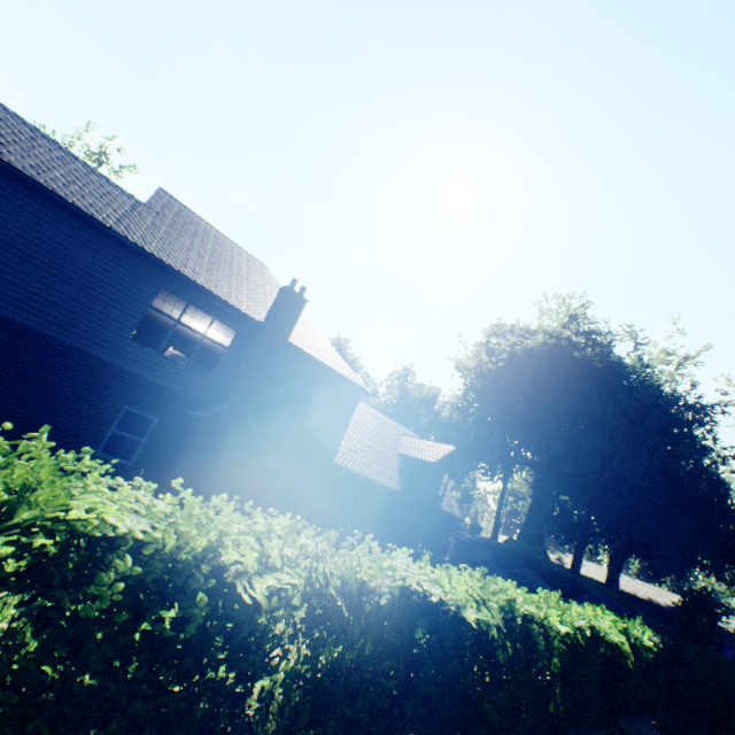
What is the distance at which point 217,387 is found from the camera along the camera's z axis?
42.2ft

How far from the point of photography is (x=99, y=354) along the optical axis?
1070cm

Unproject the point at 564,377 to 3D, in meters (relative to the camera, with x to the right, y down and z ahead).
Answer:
(20.48, 1.02, 38.22)

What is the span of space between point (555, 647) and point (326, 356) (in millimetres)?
12070

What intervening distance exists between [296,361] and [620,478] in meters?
49.0

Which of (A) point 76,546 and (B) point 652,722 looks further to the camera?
(B) point 652,722

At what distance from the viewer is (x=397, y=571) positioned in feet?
15.8

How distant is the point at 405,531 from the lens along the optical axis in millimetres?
18969

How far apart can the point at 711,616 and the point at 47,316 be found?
32.9 meters

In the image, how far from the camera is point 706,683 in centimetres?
1386

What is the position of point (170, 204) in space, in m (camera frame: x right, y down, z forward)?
(-8.31, -6.86, 15.51)

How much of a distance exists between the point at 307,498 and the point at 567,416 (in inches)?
1333

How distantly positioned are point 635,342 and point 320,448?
42.3 meters

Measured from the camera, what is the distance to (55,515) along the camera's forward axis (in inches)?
98.6

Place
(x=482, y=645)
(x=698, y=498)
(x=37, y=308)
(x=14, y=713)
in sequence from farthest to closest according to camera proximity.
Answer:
(x=698, y=498), (x=37, y=308), (x=482, y=645), (x=14, y=713)

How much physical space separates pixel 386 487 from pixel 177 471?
967 centimetres

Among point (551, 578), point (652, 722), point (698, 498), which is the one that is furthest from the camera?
point (698, 498)

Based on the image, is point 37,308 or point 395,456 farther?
point 395,456

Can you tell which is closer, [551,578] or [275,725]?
[275,725]

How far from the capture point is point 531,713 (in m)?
6.60

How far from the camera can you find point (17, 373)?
9.60 metres

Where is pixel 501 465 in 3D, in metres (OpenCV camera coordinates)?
(17.43, 12.79, 47.88)

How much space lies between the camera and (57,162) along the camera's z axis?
11.1 metres
